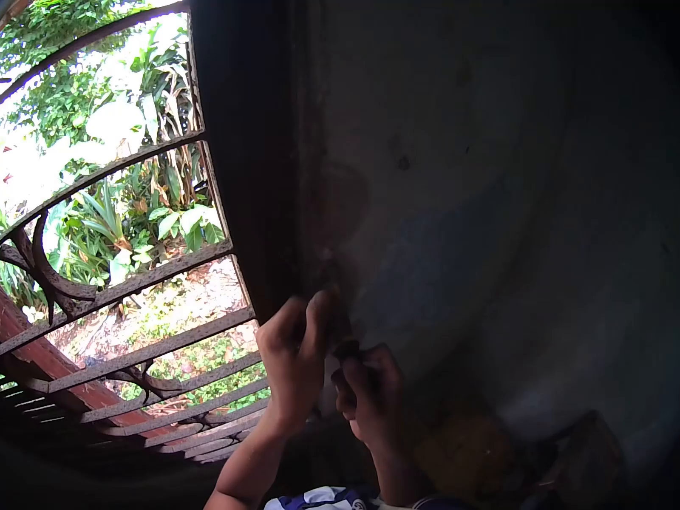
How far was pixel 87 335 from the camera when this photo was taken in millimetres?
1461

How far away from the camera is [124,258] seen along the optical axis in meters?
1.617

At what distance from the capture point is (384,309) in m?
0.407

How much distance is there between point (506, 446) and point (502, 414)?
0.380 meters

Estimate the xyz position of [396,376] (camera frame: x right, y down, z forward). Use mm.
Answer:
(65, 136, 267)

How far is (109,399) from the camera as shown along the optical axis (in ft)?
0.913

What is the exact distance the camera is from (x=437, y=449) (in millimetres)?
1494

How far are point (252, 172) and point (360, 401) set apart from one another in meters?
0.254

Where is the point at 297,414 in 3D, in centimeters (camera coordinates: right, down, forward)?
(-4.1, 16.2, 22.7)

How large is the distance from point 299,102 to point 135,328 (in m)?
2.406

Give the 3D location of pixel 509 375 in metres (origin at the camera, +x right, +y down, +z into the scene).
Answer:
(1.098, 0.753, 1.273)

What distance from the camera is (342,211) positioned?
0.227 metres

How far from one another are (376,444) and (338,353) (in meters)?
0.149

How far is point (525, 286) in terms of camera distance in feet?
3.692

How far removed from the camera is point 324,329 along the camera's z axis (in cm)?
24.4

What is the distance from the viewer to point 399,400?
0.855 feet

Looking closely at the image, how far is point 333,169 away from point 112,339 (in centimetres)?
253.5
